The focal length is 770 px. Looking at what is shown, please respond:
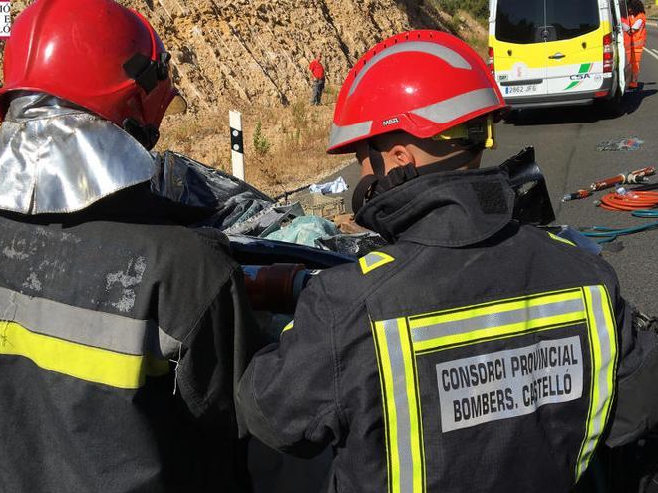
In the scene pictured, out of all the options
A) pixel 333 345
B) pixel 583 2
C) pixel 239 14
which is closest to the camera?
pixel 333 345

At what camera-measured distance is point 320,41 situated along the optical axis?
21049 millimetres

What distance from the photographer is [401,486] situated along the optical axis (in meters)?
1.55

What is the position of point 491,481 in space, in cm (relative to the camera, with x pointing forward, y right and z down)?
(158, 34, 49)

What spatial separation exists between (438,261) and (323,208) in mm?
4572

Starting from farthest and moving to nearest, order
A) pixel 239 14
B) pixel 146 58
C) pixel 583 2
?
pixel 239 14, pixel 583 2, pixel 146 58

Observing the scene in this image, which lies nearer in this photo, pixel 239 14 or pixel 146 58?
pixel 146 58

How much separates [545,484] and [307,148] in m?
10.7

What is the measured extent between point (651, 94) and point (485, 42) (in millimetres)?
15014

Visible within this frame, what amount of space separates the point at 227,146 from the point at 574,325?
40.0ft

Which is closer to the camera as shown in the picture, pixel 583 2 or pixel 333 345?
pixel 333 345

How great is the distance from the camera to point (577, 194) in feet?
26.3

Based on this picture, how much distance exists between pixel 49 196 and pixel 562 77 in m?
11.8

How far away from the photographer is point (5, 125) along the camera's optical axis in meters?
1.83

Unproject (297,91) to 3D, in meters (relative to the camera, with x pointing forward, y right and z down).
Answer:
(19.42, -0.79, -3.92)

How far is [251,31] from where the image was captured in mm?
19519

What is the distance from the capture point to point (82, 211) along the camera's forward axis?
1.78 m

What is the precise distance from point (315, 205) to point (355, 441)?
182 inches

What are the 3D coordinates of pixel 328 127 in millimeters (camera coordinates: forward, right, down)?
(13758, -6, -2124)

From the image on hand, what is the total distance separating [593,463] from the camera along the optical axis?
199cm

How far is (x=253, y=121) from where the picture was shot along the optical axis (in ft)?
52.7

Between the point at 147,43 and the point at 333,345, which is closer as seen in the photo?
the point at 333,345

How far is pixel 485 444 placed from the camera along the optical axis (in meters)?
1.57
